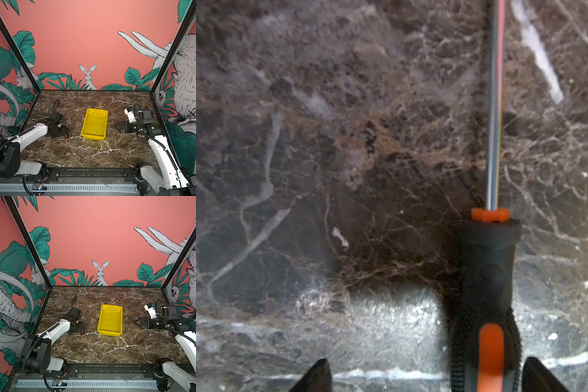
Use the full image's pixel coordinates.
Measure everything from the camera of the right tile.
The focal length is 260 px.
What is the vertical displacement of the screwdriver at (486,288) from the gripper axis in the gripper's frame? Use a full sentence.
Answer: On the wrist cam picture, the screwdriver at (486,288) is away from where the fingers aim, vertically, by 2.2 cm up.
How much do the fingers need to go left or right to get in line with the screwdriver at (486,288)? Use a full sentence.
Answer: The horizontal offset in the image from the tool tip to the screwdriver at (486,288) is 2.5 cm right.
